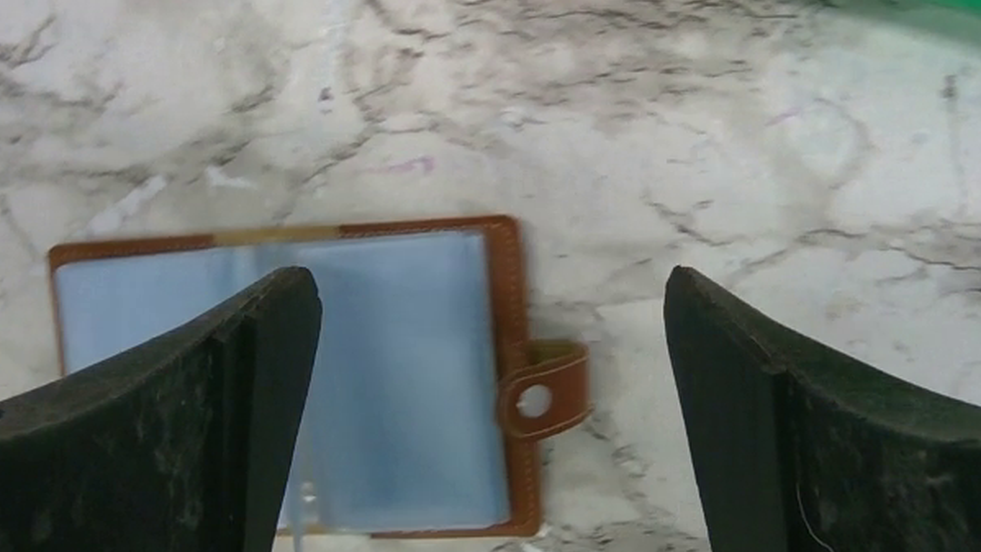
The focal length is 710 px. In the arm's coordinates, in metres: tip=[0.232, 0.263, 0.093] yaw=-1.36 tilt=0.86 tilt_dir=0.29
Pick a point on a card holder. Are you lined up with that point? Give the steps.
Card holder: pixel (424, 423)
Spot straight below the gripper: (521, 250)
Offset right in the picture ~ -0.031 m
Offset up in the picture ~ -0.055 m
Picture right, in the arm's axes = (cos(yaw), sin(yaw)) = (cos(-1.36), sin(-1.36)) = (0.209, -0.978)
Picture up, in the arm's axes = (-sin(yaw), cos(yaw)) = (0.978, 0.209)
Move = offset right * picture right + offset up * picture up = -0.031 * (0.209, -0.978) + (-0.055) * (0.978, 0.209) = (-0.060, 0.019) m
Target = tip + move = (0.232, 0.263) + (-0.060, 0.019) = (0.172, 0.282) m
Distance to move = sqrt((-0.060)**2 + 0.019**2) = 0.063 m
Lined up (within 0.02 m)? 0.063 >= 0.02, so no
